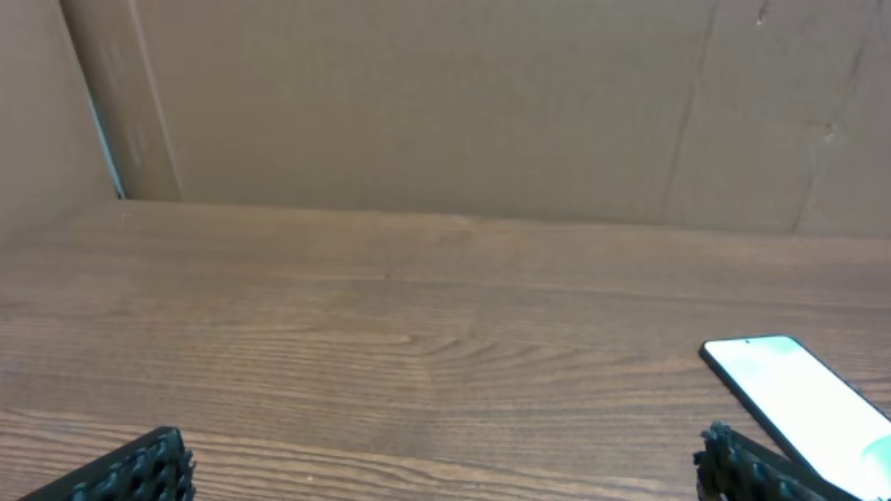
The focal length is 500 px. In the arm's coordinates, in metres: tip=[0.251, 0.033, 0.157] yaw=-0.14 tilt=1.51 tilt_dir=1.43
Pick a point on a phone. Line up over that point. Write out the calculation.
Phone: at (834, 433)
Where the gripper would land: below the image
Offset right in the image ≈ 0.248 m
Offset up in the image ≈ 0.153 m
Image right, in the arm's axes = (cos(yaw), sin(yaw)) = (cos(-0.14), sin(-0.14)) = (0.990, -0.140)
Image up, in the arm's axes = (-sin(yaw), cos(yaw)) = (0.140, 0.990)
Move = offset right × image right + offset up × image up = 0.248 × (0.990, -0.140) + 0.153 × (0.140, 0.990) = (0.267, 0.117) m
Goal = tip + move = (0.251, 0.033) + (0.267, 0.117) = (0.518, 0.150) m
Distance to move = √(0.267² + 0.117²) = 0.292 m
Lined up already (within 0.02 m)? 0.292 ≥ 0.02, so no
